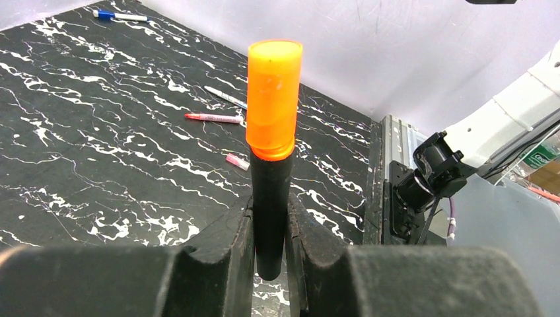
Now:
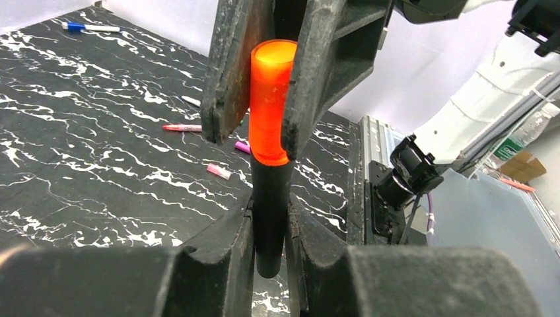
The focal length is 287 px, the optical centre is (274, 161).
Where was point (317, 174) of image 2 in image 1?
[336, 170]
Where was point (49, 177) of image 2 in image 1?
[75, 157]
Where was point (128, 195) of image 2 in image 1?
[148, 180]
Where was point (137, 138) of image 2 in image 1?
[159, 125]
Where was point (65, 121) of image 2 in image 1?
[92, 104]
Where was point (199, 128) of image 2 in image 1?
[220, 118]
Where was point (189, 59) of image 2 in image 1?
[213, 50]
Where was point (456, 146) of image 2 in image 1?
[487, 148]
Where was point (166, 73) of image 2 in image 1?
[190, 63]
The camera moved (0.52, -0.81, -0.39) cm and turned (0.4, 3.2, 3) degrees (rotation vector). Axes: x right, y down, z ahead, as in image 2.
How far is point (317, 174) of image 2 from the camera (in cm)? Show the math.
In image 1: (336, 170)
Lens distortion: small
Without the rotation = (336, 170) rotated by (-0.4, -3.2, -3) degrees = (320, 169)
Parallax in y = 169 - 174 = -5 px, too small to triangulate
Depth ≈ 55.9 cm
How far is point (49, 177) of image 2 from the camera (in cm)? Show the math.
In image 1: (75, 157)
Lens distortion: small
Without the rotation = (75, 157) rotated by (-0.4, -3.2, -3) degrees = (50, 170)
Parallax in y = 170 - 177 = -7 px, too small to triangulate
Depth ≈ 36.6 cm
